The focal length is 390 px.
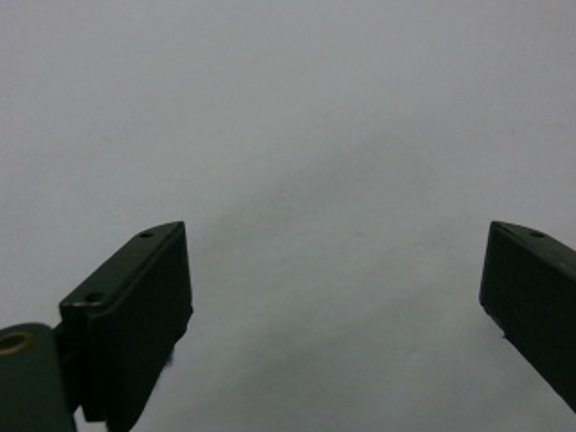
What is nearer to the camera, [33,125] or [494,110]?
[494,110]

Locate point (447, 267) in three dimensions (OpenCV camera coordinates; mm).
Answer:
(52, 17, 126)

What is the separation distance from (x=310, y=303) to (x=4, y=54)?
246 mm

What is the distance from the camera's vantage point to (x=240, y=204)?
15.5cm

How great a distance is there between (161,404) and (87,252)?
7.0 cm

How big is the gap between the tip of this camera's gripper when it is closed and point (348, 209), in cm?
3.3

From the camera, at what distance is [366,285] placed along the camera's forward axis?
129 mm

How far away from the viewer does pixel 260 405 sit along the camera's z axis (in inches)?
4.65

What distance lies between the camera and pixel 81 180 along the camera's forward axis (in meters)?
0.179

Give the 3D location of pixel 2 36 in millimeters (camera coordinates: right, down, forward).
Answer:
(-179, -113, 253)

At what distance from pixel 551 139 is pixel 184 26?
19.1 centimetres

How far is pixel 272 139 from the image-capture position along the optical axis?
0.550 ft

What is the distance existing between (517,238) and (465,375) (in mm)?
50

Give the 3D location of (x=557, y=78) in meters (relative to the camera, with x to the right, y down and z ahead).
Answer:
(0.109, -0.056, 0.153)

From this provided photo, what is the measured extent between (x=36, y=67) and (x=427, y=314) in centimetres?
24.6

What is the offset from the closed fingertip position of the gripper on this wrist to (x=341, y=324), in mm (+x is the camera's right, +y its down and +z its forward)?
(2, 27, 12)

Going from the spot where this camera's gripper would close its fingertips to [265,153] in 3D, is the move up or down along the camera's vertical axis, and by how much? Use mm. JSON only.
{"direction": "up", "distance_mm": 34}

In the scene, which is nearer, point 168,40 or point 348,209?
point 348,209

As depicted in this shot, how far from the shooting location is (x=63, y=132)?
0.198 metres

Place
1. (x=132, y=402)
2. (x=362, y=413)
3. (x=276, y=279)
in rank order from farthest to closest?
(x=276, y=279)
(x=362, y=413)
(x=132, y=402)

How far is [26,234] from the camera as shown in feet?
0.559

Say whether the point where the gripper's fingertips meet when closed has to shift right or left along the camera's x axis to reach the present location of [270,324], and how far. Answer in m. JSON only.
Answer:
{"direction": "left", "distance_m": 0.020}

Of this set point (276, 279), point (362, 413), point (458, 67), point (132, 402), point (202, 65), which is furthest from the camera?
point (202, 65)

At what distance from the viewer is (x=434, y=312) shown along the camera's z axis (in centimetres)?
12.0

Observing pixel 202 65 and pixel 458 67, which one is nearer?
pixel 458 67

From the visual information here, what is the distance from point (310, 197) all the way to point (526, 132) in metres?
0.086

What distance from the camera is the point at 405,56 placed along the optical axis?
17.5cm
